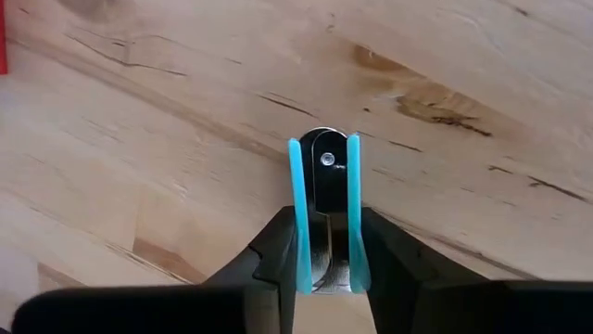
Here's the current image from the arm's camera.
Question: Work out how far the teal stapler remover at [325, 209] is from the camera's viewpoint.
Answer: I'd estimate 10.1 centimetres.

Question: Tell me how much more distant point [199, 105] is than point [482, 30].
Answer: by 3.0 centimetres

Question: Taking depth into account, what's the distance between point [332, 100] and the teal stapler remover at [325, 209]?
Answer: Around 3.7 centimetres, point to point.

Question: At what distance from the camera does point [340, 161] appear?
Answer: It's about 10.1 centimetres away.

